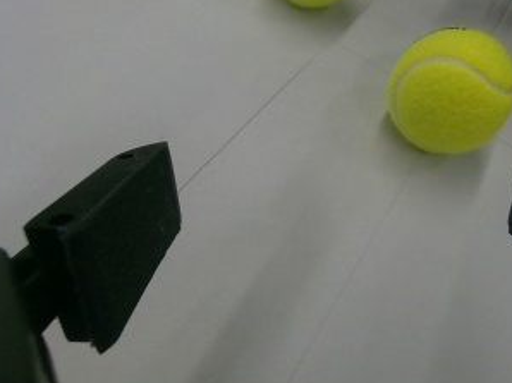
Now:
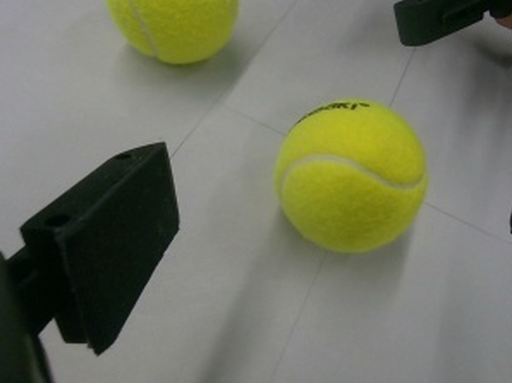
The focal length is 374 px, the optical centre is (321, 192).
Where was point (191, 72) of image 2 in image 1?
[314, 16]
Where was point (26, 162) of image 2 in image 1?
[193, 58]
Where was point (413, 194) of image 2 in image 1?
[507, 99]
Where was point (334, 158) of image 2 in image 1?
[449, 59]
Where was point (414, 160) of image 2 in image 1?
[511, 73]
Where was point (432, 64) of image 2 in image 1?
out of view
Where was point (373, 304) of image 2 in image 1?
[455, 204]
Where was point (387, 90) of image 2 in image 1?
hidden
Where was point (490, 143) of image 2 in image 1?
out of view
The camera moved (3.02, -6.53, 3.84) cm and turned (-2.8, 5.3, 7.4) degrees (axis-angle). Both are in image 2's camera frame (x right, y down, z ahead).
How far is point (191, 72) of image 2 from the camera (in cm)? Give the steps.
Match in image 1: (314, 16)
Lens distortion: small
Without the rotation = (314, 16) rotated by (2.8, -5.3, -7.4) degrees = (254, -4)
Parallax in y = -4 − 72 = -76 px
Pixels from centre = -4 − 192 = -196 px
Depth = (focal length × move down − pixels from centre × move ahead) / parallax = (374 × (-6.53) − (-196) × 3.84) / (-76) = (-2442.22 − (-752.64)) / (-76) = -1689.58 / (-76) = 22.2 cm
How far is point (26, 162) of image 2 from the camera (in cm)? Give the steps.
Match in image 1: (193, 58)
Lens distortion: small
Without the rotation = (193, 58) rotated by (2.8, -5.3, -7.4) degrees = (132, 52)
Parallax in y = 52 − 162 = -110 px
Pixels from centre = 52 − 192 = -140 px
Depth = (focal length × move down − pixels from centre × move ahead) / parallax = (374 × (-6.53) − (-140) × 3.84) / (-110) = (-2442.22 − (-537.6)) / (-110) = -1904.62 / (-110) = 17.3 cm
